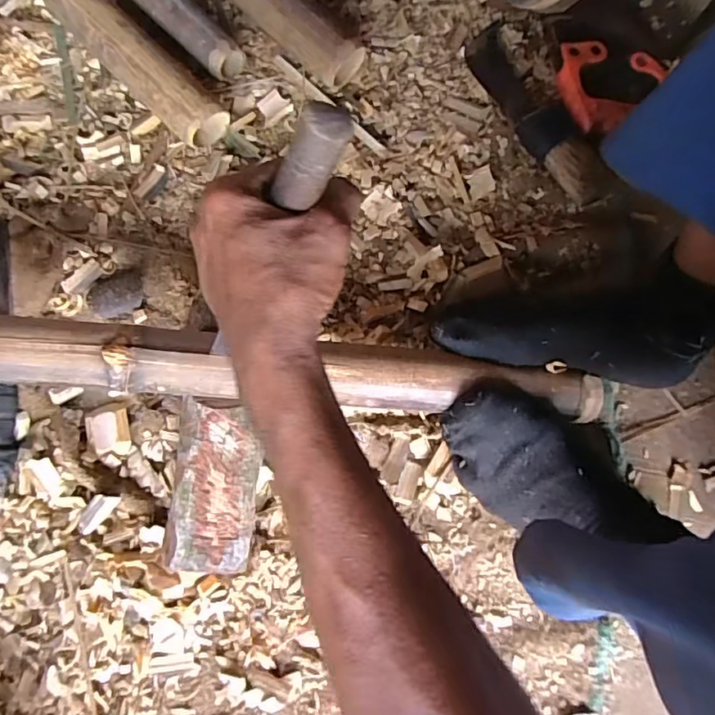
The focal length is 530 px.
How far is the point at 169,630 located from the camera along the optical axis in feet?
1.599

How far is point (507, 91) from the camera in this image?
1.923 feet

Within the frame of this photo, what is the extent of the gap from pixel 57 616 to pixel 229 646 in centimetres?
15.5

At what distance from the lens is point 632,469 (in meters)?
0.549

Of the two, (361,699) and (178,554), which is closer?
(361,699)

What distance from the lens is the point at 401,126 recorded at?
0.571 m

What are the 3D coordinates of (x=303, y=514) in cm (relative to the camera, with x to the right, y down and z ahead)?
(-2.5, 6.8, 24.6)

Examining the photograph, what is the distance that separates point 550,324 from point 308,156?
1.010 ft

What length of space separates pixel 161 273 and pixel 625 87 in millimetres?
534

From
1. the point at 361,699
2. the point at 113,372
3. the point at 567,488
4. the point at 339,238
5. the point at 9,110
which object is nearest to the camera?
the point at 361,699

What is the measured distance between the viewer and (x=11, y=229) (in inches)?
19.85

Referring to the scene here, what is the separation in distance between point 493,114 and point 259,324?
0.461 metres

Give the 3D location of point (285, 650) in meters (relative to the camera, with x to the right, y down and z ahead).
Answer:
(-0.065, 0.253, 0.499)

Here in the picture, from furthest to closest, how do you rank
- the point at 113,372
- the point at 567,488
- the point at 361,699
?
the point at 567,488
the point at 113,372
the point at 361,699

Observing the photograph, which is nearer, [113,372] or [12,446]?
[113,372]

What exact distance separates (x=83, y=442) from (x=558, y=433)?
0.425m

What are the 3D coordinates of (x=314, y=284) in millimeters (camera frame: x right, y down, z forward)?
(-22, -38, 263)

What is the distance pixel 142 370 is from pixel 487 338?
0.290 meters

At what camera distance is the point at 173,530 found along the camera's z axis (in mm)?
445

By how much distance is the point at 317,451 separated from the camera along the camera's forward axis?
0.804 ft

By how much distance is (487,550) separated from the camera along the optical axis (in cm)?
52.5

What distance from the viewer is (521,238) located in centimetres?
55.6

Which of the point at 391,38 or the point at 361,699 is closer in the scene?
the point at 361,699
